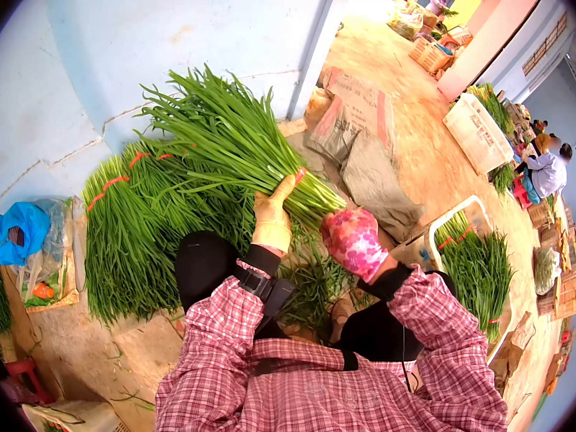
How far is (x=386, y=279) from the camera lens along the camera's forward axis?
311 millimetres

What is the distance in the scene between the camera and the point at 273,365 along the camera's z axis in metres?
0.331

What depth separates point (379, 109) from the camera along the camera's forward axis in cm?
123.4

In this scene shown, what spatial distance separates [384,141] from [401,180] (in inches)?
10.14

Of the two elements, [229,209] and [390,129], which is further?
[390,129]

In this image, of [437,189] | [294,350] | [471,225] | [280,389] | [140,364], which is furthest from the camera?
[437,189]

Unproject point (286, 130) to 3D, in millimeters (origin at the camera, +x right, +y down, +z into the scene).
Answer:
(-8, -405, 1009)

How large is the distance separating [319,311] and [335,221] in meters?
0.509

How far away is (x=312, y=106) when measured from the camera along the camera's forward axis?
102.5cm

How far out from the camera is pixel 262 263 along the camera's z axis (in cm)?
37.4

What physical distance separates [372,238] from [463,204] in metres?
0.633

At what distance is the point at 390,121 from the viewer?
122.4 cm

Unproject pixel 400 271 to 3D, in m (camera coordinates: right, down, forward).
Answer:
(0.174, 0.088, 0.307)

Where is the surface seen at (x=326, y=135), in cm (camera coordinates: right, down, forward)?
(17.4, -36.4, 95.5)

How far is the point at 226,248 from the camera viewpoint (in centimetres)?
41.9

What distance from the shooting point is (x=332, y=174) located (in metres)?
0.962

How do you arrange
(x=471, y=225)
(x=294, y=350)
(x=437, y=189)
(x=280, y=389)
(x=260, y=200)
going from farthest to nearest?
(x=437, y=189)
(x=471, y=225)
(x=260, y=200)
(x=294, y=350)
(x=280, y=389)

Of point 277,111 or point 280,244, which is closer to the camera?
point 280,244

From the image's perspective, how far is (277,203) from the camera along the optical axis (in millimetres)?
382

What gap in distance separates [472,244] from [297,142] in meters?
0.880

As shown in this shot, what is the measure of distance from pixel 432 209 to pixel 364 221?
3.319 ft

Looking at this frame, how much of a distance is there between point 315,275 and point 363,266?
46.5cm

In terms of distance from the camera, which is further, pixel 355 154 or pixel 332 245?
pixel 355 154
